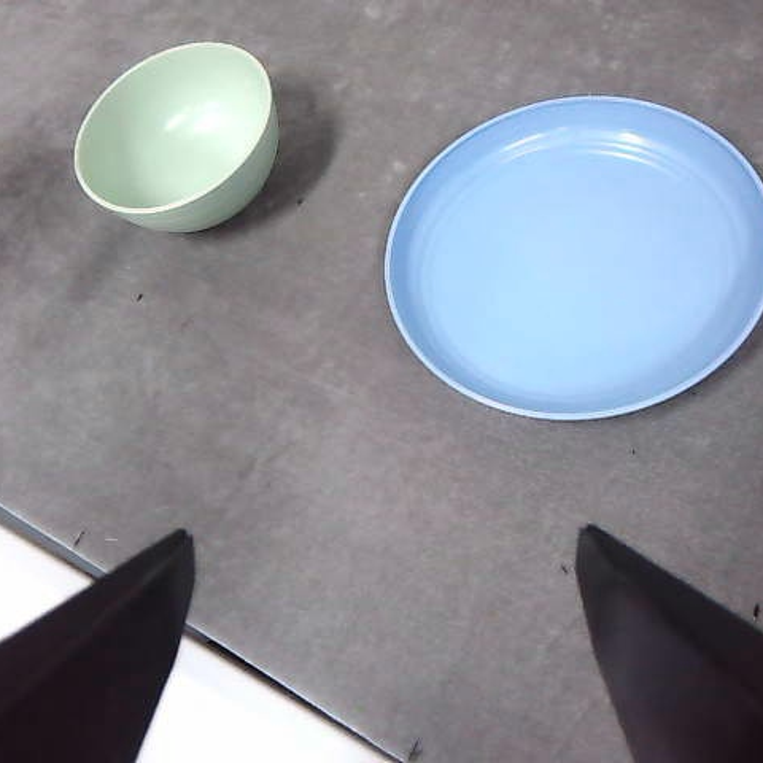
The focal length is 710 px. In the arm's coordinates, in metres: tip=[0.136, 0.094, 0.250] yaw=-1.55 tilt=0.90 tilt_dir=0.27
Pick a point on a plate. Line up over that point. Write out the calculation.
Plate: pixel (580, 255)
Going straight down, the gripper lands at: (536, 683)
Error right in the picture ≈ 0.047 m
Error up in the picture ≈ 0.217 m
Picture right, in the arm's axes = (cos(yaw), sin(yaw)) = (cos(-1.55), sin(-1.55)) = (0.021, -1.000)
Picture up, in the arm's axes = (-sin(yaw), cos(yaw)) = (1.000, 0.021)
Move = error right × picture right + error up × picture up = 0.047 × (0.021, -1.000) + 0.217 × (1.000, 0.021) = (0.218, -0.042) m
New position = tip + move = (0.136, 0.094) + (0.218, -0.042) = (0.354, 0.052) m
Distance to move = √(0.218² + (-0.042)²) = 0.222 m
Lined up before the move (within 0.02 m)? 0.222 ≥ 0.02, so no
